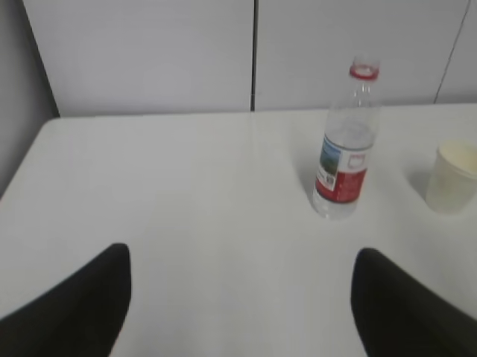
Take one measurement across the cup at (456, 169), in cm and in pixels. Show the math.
Physical size ≈ 10.2 cm
Edge pixels: (445, 213), (464, 142)
Size in the image = sqrt((464 - 445)^2 + (213 - 142)^2) = 73 px
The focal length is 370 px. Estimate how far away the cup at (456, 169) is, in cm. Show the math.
Depth = focal length * physical size / size in the image = 370 * 10.2 / 73 = 51.7 cm
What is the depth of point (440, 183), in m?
0.506
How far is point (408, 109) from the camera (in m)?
0.768
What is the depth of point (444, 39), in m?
0.719
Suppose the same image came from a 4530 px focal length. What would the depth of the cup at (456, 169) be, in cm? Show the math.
Depth = focal length * physical size / size in the image = 4530 * 10.2 / 73 = 633.0 cm
